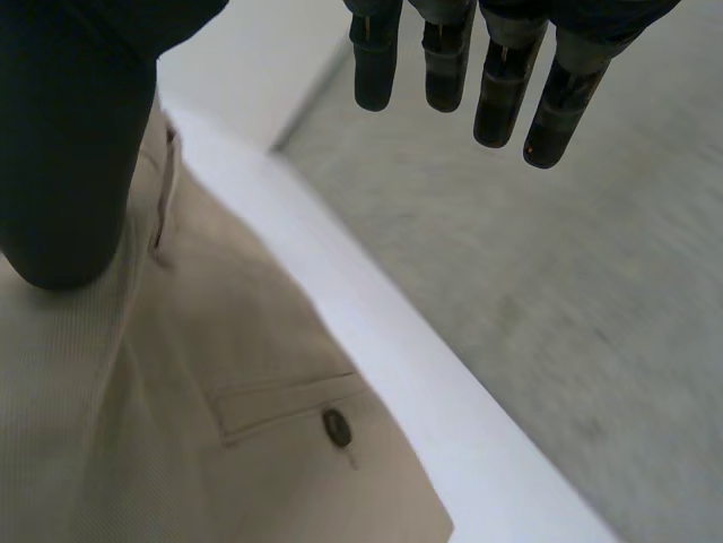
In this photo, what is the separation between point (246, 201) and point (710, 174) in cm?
59.9

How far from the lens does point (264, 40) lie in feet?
2.654

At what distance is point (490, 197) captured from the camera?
0.685 metres

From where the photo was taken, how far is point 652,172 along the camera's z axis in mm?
568

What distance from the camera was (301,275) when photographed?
21.49 inches

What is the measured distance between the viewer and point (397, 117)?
2.631ft

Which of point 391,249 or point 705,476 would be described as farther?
point 391,249

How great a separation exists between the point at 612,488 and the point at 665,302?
9.41 inches

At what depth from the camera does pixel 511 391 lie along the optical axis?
63.0cm

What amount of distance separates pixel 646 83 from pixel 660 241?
21.5cm

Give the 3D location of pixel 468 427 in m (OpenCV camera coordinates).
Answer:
(0.126, 0.181, 0.504)

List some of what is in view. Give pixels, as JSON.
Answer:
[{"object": "pocket", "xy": [282, 402]}, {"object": "small button", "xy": [336, 427]}]

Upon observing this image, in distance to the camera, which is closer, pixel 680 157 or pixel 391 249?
pixel 680 157

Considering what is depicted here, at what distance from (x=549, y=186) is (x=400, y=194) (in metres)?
0.245

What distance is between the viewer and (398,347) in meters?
0.554

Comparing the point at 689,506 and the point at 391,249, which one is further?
the point at 391,249

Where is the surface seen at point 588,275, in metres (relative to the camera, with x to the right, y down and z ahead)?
(0.310, 0.010, 0.596)

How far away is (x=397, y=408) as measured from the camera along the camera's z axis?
16.90 inches
